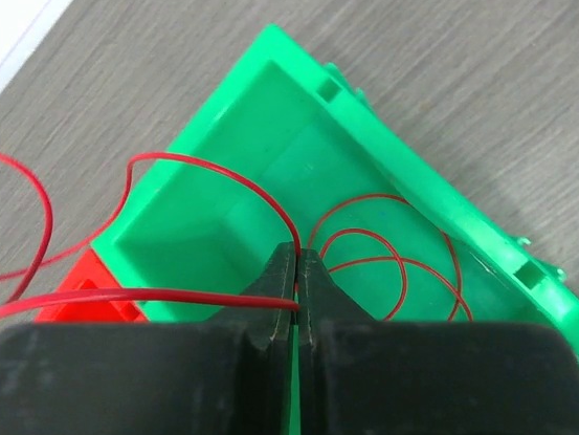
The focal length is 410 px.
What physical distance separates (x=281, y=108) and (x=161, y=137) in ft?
0.357

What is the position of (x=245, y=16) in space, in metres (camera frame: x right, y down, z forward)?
(-0.026, -0.118, 0.238)

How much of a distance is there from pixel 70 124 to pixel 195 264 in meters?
0.154

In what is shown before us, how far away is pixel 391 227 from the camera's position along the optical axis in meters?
0.211

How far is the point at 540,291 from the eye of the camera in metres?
0.122

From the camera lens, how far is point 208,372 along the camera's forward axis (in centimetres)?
3.3

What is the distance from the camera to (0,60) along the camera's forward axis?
0.309 metres

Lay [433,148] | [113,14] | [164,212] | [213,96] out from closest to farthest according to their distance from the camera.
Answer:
[213,96] < [164,212] < [433,148] < [113,14]

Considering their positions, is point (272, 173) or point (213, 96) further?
point (272, 173)

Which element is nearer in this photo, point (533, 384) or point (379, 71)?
point (533, 384)

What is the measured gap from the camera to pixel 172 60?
0.839 ft

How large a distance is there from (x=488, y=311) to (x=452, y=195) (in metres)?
0.096

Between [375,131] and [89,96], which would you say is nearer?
[375,131]

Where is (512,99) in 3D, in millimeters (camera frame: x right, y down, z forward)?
(108, -57, 192)

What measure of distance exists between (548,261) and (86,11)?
1.044ft

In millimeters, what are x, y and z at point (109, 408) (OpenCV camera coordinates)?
(-13, 14, 31)

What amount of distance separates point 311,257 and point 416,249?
0.307 feet

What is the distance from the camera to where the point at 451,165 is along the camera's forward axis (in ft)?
0.663

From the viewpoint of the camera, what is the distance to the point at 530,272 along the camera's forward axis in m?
0.123

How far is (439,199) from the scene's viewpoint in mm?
131

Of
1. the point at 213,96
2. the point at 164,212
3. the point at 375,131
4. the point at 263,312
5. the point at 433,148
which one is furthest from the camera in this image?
the point at 433,148

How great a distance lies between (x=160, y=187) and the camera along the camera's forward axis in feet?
0.553

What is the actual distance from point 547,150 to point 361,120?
0.109 meters
